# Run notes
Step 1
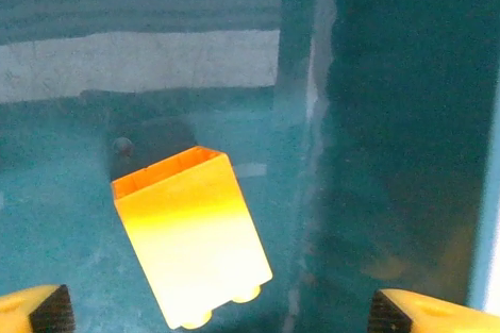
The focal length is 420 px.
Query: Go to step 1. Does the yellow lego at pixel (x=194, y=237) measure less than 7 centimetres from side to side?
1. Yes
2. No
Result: 1
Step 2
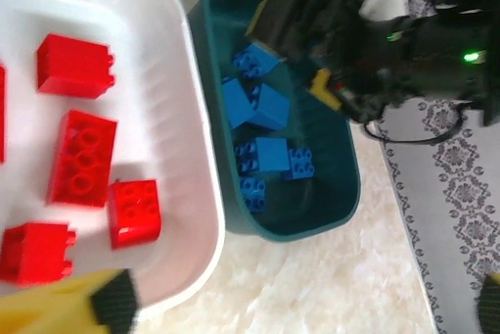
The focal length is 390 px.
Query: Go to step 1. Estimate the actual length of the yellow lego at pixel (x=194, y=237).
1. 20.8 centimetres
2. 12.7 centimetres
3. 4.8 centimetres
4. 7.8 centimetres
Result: 3
